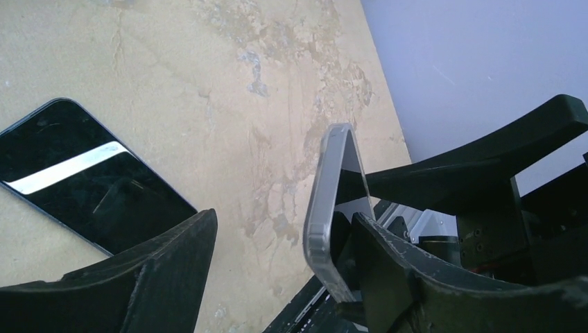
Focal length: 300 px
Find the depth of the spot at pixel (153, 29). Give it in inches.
Roughly 11.0 inches.
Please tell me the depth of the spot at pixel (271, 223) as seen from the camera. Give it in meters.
Its depth is about 0.351 meters.
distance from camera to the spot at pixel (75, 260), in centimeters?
Roughly 21.5 centimeters.
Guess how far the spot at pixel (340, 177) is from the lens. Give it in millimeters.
That's 131 millimeters.
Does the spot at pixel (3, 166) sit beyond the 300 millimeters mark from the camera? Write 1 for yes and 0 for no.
0
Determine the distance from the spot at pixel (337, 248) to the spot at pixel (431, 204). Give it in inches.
About 4.1 inches apart.
